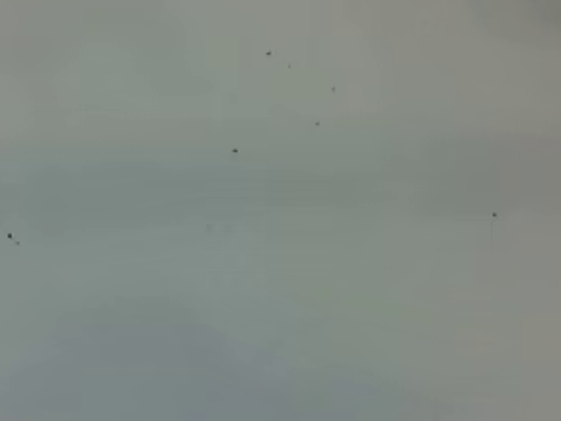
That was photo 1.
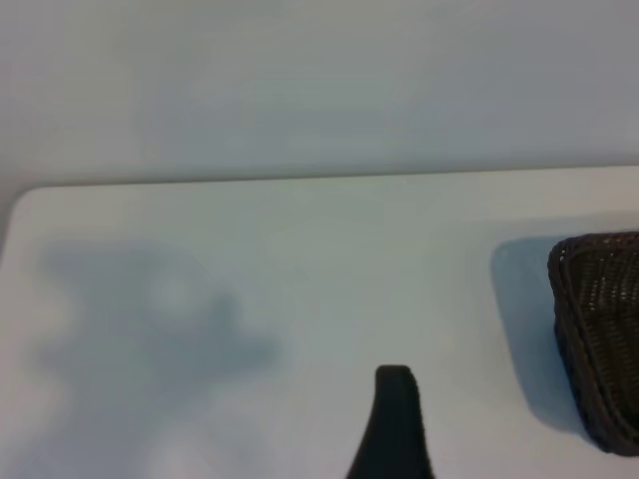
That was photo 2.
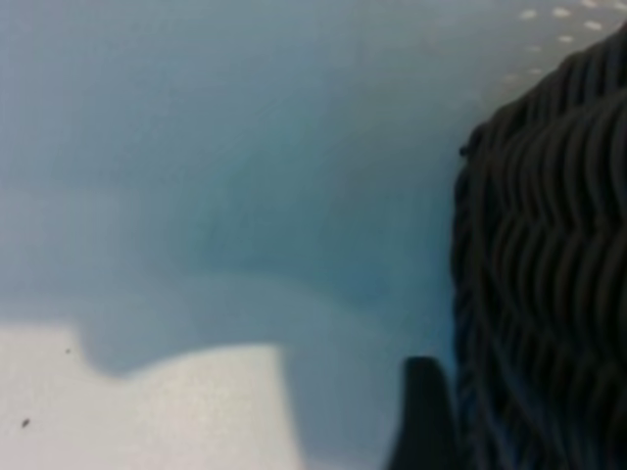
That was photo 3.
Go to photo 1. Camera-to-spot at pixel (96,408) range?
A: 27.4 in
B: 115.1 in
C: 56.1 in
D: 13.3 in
D: 13.3 in
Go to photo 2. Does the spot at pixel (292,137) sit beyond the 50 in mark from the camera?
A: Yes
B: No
B: No
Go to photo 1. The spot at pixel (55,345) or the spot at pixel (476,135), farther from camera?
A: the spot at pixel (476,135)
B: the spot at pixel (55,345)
A: the spot at pixel (476,135)
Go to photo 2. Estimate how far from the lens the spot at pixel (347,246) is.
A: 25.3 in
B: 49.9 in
A: 25.3 in
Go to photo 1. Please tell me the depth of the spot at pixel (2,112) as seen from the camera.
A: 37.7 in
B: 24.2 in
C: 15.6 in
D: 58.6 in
C: 15.6 in
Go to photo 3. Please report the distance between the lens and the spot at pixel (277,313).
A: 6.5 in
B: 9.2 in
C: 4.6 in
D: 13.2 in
A: 6.5 in
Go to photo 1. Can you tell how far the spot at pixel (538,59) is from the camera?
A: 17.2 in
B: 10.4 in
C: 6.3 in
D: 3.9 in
A: 17.2 in
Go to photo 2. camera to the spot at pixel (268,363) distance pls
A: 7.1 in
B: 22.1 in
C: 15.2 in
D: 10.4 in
B: 22.1 in
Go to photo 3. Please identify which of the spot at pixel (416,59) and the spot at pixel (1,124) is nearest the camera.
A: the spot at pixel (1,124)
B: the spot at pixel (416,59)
A: the spot at pixel (1,124)
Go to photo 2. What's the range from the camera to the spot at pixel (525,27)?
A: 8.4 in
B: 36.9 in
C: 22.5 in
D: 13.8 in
C: 22.5 in
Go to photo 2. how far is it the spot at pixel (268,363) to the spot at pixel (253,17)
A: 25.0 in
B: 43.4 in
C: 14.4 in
C: 14.4 in
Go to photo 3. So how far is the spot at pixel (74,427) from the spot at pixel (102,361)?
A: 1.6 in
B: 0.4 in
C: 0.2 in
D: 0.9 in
D: 0.9 in
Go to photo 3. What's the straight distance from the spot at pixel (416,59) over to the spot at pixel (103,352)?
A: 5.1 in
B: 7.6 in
A: 5.1 in
